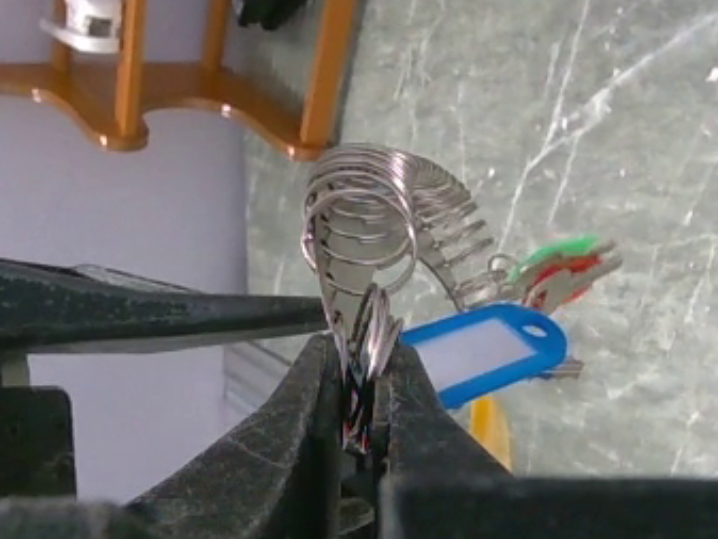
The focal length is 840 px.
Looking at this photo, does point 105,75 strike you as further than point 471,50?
Yes

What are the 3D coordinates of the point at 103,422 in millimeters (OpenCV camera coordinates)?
(-246, 148, 821)

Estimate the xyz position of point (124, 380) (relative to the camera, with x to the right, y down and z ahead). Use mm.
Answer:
(-226, 107, 824)

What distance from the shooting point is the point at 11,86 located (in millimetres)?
643

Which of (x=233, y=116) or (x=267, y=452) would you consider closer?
(x=267, y=452)

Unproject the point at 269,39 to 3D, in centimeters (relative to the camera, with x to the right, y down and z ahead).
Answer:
(-7.6, -19.7, 72.0)

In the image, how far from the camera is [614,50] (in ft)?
1.496

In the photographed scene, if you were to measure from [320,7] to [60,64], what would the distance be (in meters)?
0.213

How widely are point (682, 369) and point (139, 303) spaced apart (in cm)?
37.0

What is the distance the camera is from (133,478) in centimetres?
85.6

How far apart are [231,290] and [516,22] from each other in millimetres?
455

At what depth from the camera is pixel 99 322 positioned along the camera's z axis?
0.157 metres

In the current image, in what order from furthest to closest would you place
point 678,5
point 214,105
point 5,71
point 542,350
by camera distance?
point 214,105 > point 5,71 > point 678,5 > point 542,350

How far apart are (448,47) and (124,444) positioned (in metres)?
0.517

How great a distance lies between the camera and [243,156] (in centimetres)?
82.9

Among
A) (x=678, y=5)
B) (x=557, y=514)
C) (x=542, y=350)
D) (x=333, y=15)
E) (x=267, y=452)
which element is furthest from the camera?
(x=333, y=15)

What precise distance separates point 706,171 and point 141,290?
346 mm

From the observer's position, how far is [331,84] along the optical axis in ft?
2.089

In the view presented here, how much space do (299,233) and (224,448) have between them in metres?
0.645

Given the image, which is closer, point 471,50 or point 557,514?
point 557,514

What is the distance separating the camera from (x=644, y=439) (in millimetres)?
482

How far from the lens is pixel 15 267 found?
0.516ft

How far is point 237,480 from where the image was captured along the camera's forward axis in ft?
0.285
